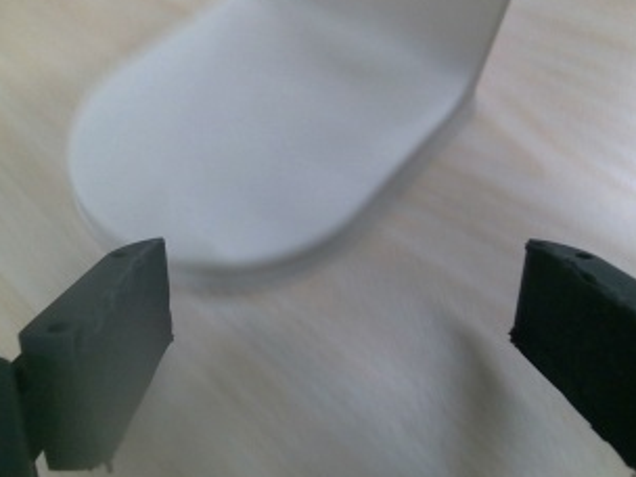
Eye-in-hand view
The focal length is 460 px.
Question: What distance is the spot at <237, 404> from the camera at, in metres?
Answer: 0.111 m.

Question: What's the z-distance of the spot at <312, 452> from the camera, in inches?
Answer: 4.2 in.

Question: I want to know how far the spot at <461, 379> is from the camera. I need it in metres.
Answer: 0.121 m.

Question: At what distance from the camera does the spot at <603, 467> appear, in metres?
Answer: 0.112 m.

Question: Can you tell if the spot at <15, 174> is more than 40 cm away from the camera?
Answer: No.

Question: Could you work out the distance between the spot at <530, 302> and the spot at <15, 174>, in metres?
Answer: 0.155 m.

